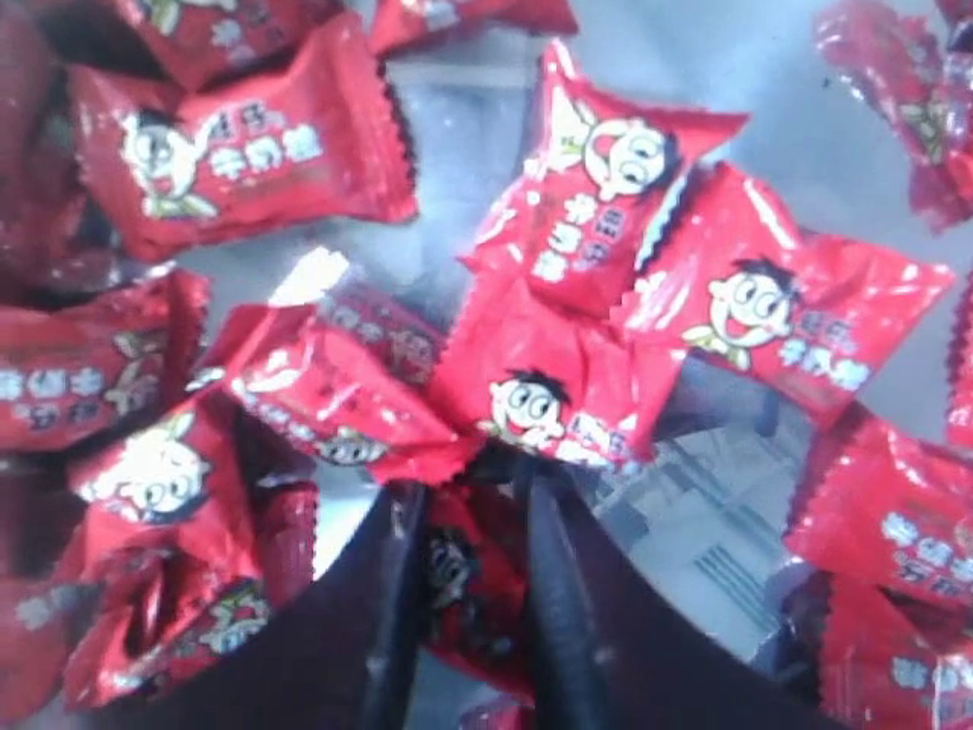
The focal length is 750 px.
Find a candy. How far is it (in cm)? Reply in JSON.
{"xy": [254, 155], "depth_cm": 9.9}
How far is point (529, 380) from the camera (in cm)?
10.8
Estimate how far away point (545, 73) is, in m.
0.104
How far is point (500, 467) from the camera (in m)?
0.116
